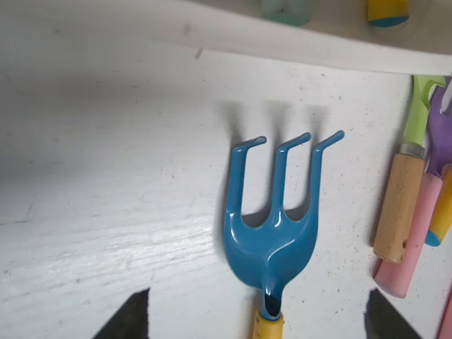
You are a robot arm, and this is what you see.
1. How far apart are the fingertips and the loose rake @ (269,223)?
About 92 millimetres.
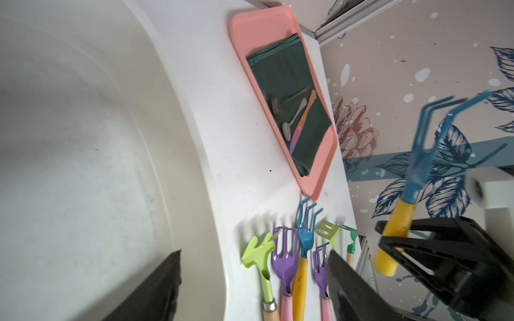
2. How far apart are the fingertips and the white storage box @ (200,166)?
About 75 millimetres.
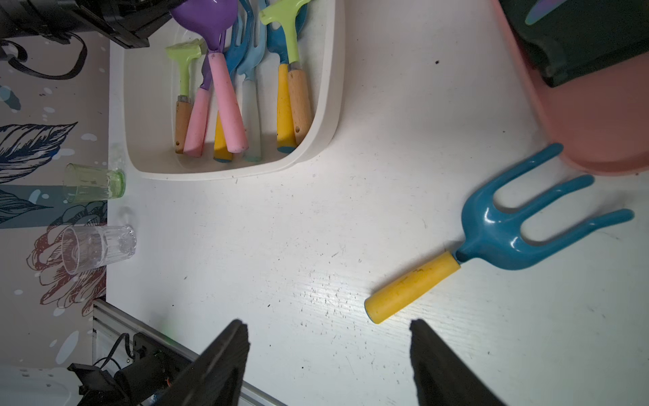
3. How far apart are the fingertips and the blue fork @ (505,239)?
About 189 millimetres.
